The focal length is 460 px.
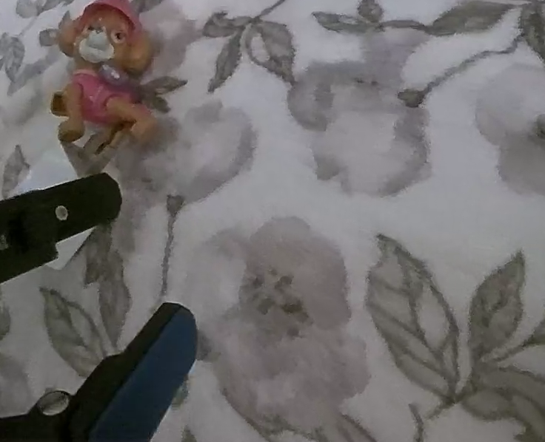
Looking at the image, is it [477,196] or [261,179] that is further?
[261,179]

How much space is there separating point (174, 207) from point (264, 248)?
0.045 meters

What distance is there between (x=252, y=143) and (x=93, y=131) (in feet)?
0.289

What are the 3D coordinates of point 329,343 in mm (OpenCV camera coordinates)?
(18, 41, 148)

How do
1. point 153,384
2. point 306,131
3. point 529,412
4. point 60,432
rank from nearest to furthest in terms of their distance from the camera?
point 60,432, point 153,384, point 529,412, point 306,131

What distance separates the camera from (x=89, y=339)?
18.2cm

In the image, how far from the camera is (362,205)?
0.157m

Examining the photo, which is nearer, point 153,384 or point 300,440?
point 153,384

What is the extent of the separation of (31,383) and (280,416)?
0.417 ft

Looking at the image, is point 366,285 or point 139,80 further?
point 139,80

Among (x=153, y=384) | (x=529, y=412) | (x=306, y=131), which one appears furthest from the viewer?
(x=306, y=131)

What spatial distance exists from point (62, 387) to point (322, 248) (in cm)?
13.5

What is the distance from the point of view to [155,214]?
7.38 inches

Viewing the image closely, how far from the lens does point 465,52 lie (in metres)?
0.158

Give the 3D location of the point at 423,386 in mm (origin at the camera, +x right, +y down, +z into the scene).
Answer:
(45, 54, 133)

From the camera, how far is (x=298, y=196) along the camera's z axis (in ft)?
0.547

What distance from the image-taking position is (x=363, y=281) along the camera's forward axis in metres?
0.149

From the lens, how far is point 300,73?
182mm

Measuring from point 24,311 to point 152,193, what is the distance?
9.4 centimetres

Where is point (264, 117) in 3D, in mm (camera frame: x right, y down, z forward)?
(-4, -42, 182)

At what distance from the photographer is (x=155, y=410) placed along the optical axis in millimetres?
94

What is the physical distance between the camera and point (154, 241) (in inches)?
7.22

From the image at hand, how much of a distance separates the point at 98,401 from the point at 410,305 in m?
0.101
